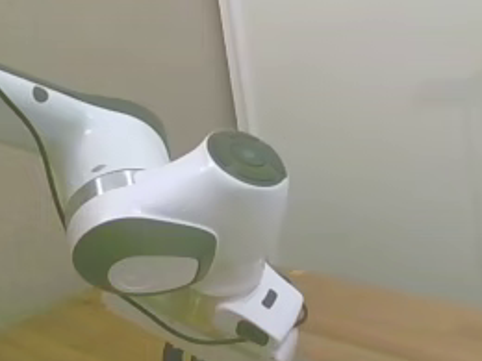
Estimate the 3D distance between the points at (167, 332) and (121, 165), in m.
0.218
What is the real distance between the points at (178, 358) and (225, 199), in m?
0.260
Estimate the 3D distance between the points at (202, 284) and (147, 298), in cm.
10.7
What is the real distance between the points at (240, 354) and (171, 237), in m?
0.198
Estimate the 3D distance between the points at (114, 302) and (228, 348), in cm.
12.6
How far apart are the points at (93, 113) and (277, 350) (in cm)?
27.0
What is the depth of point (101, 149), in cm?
59.2
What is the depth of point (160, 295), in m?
0.693
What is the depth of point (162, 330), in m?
0.720
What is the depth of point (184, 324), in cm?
70.4
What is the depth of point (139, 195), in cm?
55.4
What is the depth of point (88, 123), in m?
0.609
